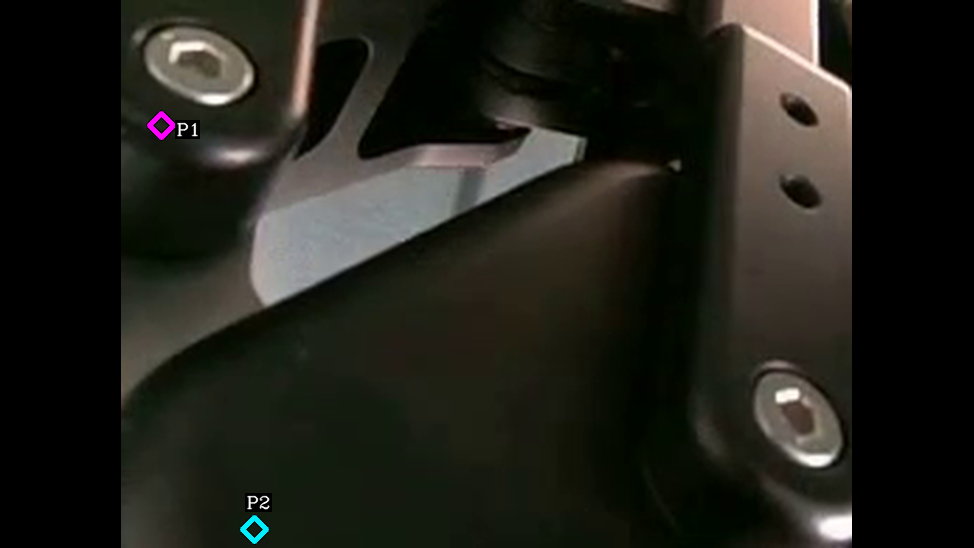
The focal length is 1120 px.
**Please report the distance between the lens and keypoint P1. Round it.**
3 in.

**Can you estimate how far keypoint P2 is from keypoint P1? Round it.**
1 in.

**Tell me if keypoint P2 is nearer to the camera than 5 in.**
Yes.

